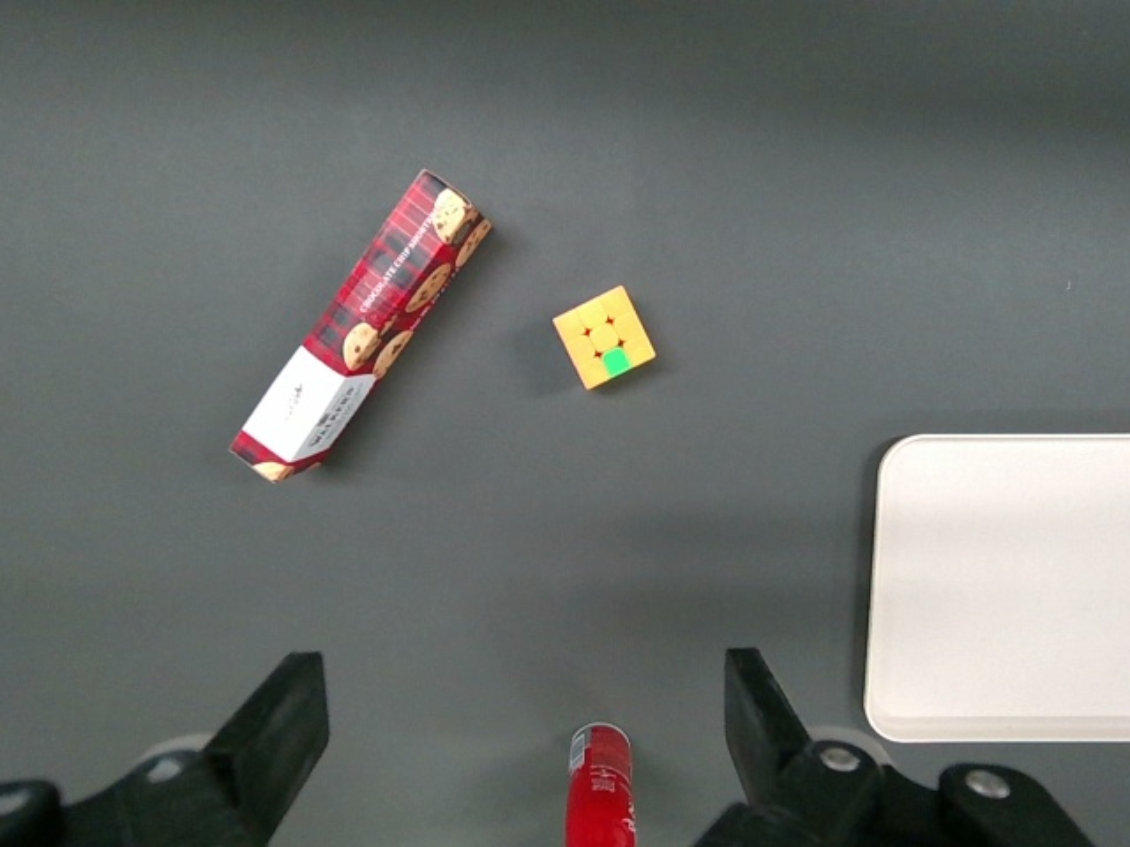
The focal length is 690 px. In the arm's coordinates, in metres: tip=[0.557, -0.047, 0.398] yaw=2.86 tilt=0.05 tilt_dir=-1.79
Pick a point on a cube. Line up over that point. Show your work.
Cube: pixel (602, 334)
Going straight down, the gripper lands at: (554, 443)
Error right in the picture ≈ 0.037 m
Error up in the picture ≈ 0.085 m
Picture right, in the arm's axes = (cos(yaw), sin(yaw)) = (cos(2.86), sin(2.86)) = (-0.961, 0.278)
Picture up, in the arm's axes = (-sin(yaw), cos(yaw)) = (-0.278, -0.961)
Move = error right × picture right + error up × picture up = 0.037 × (-0.961, 0.278) + 0.085 × (-0.278, -0.961) = (-0.059, -0.071) m
Target = tip + move = (0.557, -0.047) + (-0.059, -0.071) = (0.498, -0.118) m
Length of the move = √((-0.059)² + (-0.071)²) = 0.092 m
Lined up to begin with (within 0.02 m)? 0.092 ≥ 0.02, so no
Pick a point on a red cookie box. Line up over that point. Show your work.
Red cookie box: pixel (433, 230)
Going straight down, the gripper lands at: (554, 443)
Error right in the picture ≈ -0.076 m
Error up in the picture ≈ 0.154 m
Picture right, in the arm's axes = (cos(yaw), sin(yaw)) = (cos(2.86), sin(2.86)) = (-0.961, 0.278)
Picture up, in the arm's axes = (-sin(yaw), cos(yaw)) = (-0.278, -0.961)
Move = error right × picture right + error up × picture up = -0.076 × (-0.961, 0.278) + 0.154 × (-0.278, -0.961) = (0.030, -0.169) m
Target = tip + move = (0.557, -0.047) + (0.030, -0.169) = (0.587, -0.216) m
Length of the move = √(0.030² + (-0.169)²) = 0.172 m
Lined up to begin with (within 0.02 m)? 0.172 ≥ 0.02, so no
